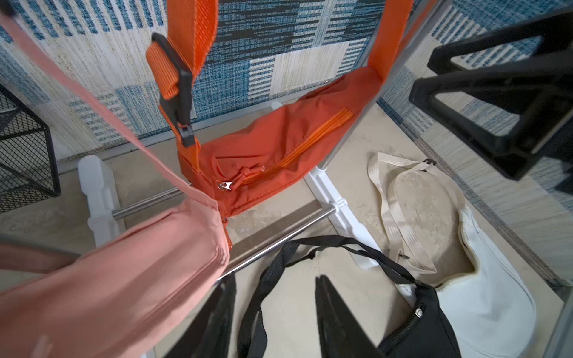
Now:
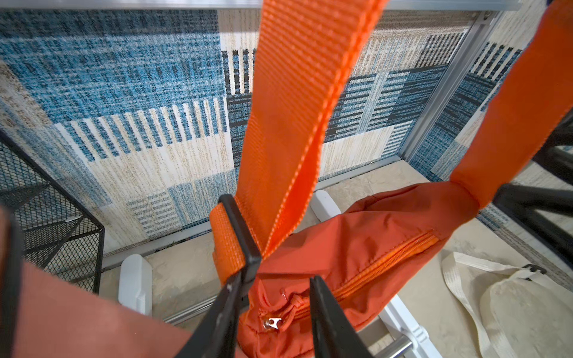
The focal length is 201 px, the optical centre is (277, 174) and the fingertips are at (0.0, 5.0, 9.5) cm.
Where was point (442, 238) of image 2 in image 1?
[356, 112]
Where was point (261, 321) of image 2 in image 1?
[216, 184]
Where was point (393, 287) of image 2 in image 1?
[318, 153]
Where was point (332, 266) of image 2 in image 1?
[275, 147]
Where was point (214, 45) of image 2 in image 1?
out of view
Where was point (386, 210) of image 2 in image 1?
[319, 95]
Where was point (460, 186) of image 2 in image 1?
[374, 71]
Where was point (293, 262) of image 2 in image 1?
[243, 146]
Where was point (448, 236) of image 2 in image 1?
[360, 110]
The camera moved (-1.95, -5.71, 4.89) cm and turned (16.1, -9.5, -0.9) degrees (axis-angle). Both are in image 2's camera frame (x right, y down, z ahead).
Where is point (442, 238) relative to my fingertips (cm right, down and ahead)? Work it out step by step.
Same point in image 1: (356, 112)
Lens distortion: small, but non-square pixels can throw off triangulation
Depth ≈ 19.2 cm
Right of the camera ≈ 15.9 cm
Down from the camera ≈ 5.8 cm
Offset = (right, down, depth) - fingertips = (15.9, 5.8, 19.2) - (0.0, 5.0, 9.5) = (15.9, 0.8, 9.7) cm
Would closing now pinch that exact spot? no
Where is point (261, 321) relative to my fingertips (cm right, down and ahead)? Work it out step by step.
Same point in image 1: (216, 184)
Lens distortion: small, but non-square pixels can throw off triangulation
Depth ≈ 20.8 cm
Right of the camera ≈ -1.6 cm
Down from the camera ≈ 14.3 cm
Offset = (right, down, depth) - fingertips = (-1.6, 14.3, 20.8) - (0.0, 5.0, 9.5) = (-1.6, 9.3, 11.3) cm
Would closing now pinch that exact spot? no
